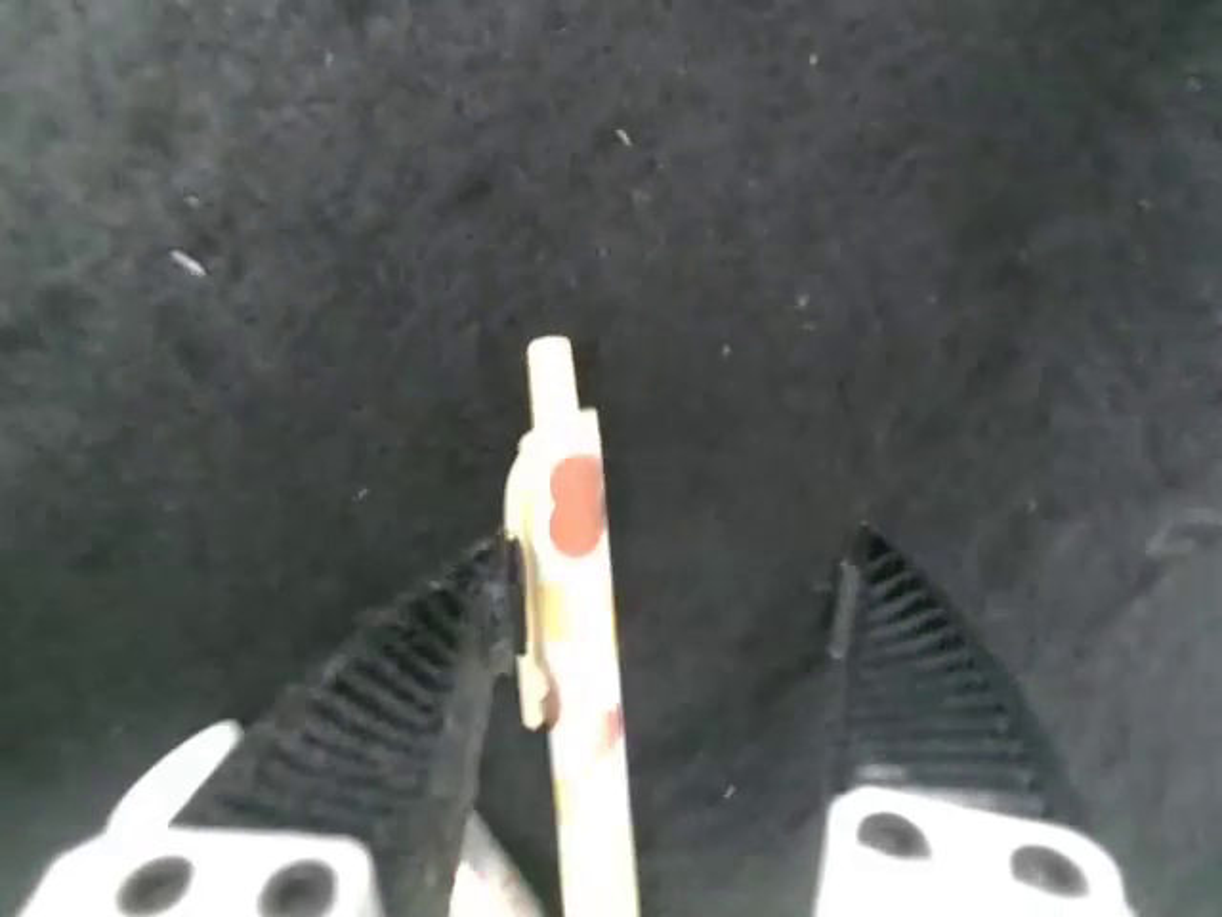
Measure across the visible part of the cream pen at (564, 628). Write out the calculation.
True size ≈ 1.3 cm
Opposite edges: (526, 632), (616, 624)
Size in the image = √((616 - 526)² + (632 - 624)²) = 90 px
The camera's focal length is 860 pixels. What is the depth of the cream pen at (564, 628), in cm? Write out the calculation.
Distance = focal length · true size / size in the image = 860 · 1.3 / 90 = 12.4 cm
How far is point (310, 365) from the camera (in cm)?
12.2
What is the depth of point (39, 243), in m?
0.115
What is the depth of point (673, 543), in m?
0.131
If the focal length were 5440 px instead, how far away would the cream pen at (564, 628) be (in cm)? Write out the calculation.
Distance = focal length · true size / size in the image = 5440 · 1.3 / 90 = 78.6 cm
